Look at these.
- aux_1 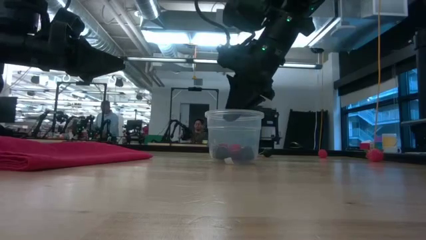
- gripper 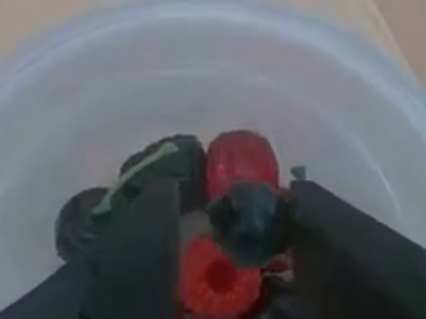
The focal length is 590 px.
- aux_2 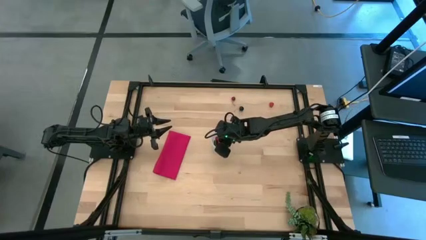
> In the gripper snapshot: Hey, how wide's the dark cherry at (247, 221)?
1.4 centimeters
